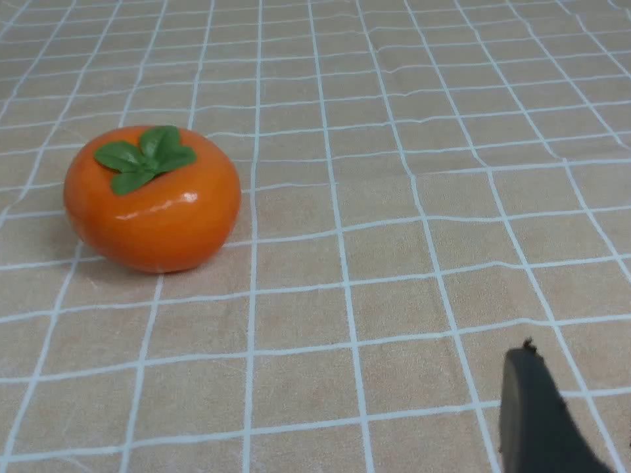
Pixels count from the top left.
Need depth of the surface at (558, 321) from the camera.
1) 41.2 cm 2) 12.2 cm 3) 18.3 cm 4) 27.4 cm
4
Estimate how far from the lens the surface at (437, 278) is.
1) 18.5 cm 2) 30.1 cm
2
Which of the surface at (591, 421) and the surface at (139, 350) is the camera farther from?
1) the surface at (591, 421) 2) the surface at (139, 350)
2
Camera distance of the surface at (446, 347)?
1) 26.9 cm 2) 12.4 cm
1
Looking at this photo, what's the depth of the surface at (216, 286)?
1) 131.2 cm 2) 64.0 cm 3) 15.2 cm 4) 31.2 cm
4
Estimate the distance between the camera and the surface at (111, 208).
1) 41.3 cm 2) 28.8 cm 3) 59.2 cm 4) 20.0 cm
2
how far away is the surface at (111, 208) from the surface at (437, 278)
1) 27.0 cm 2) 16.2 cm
2
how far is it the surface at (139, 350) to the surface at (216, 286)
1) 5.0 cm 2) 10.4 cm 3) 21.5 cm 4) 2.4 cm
1
